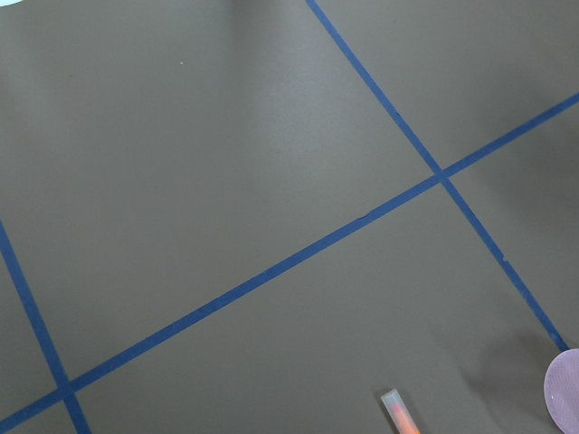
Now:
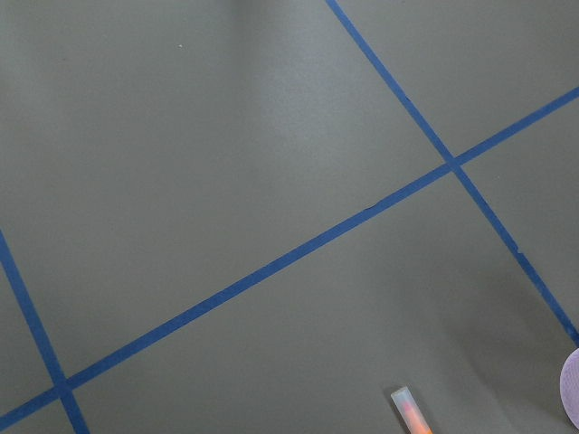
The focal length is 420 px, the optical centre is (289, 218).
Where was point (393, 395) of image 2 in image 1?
[382, 397]
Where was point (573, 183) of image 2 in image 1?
[556, 195]
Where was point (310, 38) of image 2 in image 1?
[305, 56]
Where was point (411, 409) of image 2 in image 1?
[400, 411]
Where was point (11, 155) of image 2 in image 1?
[18, 167]
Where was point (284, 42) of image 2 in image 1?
[280, 60]
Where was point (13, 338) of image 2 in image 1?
[18, 342]
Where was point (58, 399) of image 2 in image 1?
[61, 400]
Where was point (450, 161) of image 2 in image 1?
[438, 173]
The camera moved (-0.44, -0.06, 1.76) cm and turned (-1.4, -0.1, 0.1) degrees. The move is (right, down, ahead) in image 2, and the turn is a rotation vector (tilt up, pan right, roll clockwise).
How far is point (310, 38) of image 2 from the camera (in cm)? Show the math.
Match in image 1: (305, 56)
Lens distortion: small
Corrected for the turn = (305, 56) rotated by (1.4, 0.1, -0.1) degrees = (306, 44)
Disparity in y = 44 - 38 = 6 px, too small to triangulate
Estimated depth ≈ 44.5 cm
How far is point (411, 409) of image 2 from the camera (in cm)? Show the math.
Match in image 1: (400, 411)
Lens distortion: small
Corrected for the turn = (400, 411) rotated by (1.4, 0.1, -0.1) degrees = (400, 399)
Disparity in x = 400 - 411 = -11 px
Pixels from centre = 400 - 289 = 111 px
Depth = (focal length * move right - pixels from centre * move ahead) / disparity = (420 * (-0.44) - 111 * 1.76) / (-11) = (-184.8 - 195.36) / (-11) = -380.16 / (-11) = 34.6 cm
